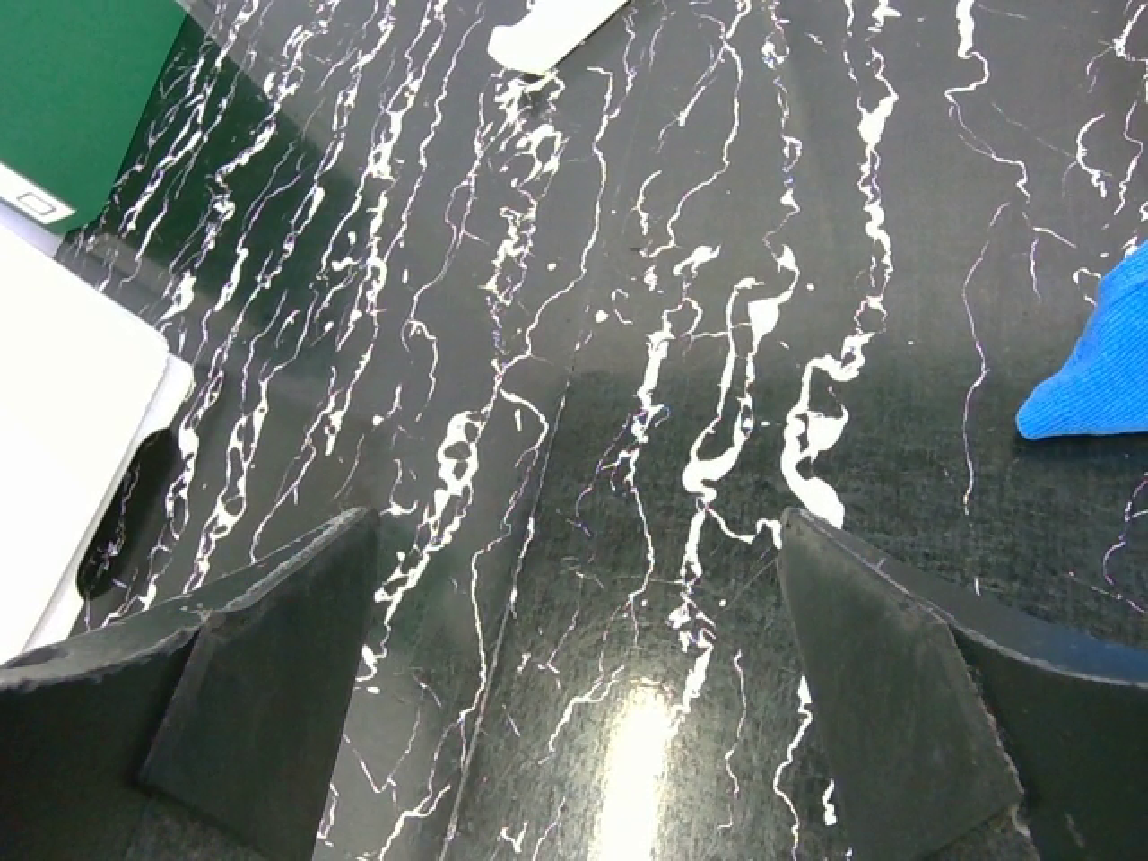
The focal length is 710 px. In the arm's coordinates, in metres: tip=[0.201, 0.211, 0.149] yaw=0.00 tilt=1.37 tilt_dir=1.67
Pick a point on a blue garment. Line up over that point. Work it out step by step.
Blue garment: at (1098, 395)
Where the gripper would land: (745, 641)
Error right in the image: about 0.124 m
Error up in the image: about 0.058 m
Image right, in the arm's axes = (cos(yaw), sin(yaw)) = (cos(0.00), sin(0.00)) = (1.000, 0.000)
Image up, in the arm's axes = (-sin(yaw), cos(yaw)) = (0.000, 1.000)
Move = error right * image right + error up * image up = 0.124 * (1.000, 0.000) + 0.058 * (0.000, 1.000) = (0.124, 0.058) m
Goal = tip + move = (0.201, 0.211) + (0.124, 0.058) = (0.325, 0.269) m
Length of the move = sqrt(0.124^2 + 0.058^2) = 0.137 m
Lined up before moving (within 0.02 m)? 0.137 >= 0.02, so no
